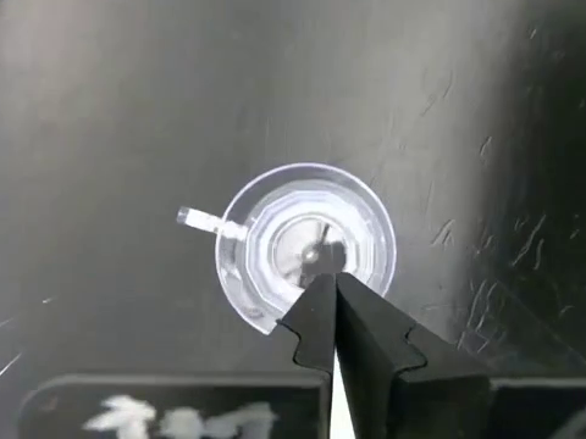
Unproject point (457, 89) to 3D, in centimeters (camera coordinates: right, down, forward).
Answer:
(10.2, -8.1, 24.5)

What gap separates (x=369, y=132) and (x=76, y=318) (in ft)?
0.724

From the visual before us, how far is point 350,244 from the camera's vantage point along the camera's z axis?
241 mm

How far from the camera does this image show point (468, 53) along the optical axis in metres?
0.247

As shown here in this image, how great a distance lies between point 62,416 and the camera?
1.58 inches

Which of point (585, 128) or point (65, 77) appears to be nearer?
point (585, 128)

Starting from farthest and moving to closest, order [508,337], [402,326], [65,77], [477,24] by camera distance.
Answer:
1. [65,77]
2. [477,24]
3. [508,337]
4. [402,326]

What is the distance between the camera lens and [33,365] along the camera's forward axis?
0.250m

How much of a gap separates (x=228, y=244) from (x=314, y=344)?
181mm

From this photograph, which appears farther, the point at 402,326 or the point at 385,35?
the point at 385,35

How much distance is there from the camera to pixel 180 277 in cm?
24.8

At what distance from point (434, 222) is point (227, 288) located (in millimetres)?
132

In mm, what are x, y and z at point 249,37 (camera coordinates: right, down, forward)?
(-29, -121, 261)

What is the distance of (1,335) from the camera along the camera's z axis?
0.254 metres

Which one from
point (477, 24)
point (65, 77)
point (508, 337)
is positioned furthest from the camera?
point (65, 77)

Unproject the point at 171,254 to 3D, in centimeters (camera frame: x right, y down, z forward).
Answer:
(-7.7, 2.2, 25.0)

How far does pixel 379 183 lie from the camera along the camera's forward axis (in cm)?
24.3

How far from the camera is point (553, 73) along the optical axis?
241 millimetres

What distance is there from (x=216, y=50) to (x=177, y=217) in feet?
0.374

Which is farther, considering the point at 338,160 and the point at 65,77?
the point at 65,77

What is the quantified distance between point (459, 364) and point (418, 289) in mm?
177

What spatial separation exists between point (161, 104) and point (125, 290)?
124 millimetres

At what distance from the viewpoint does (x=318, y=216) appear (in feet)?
0.802
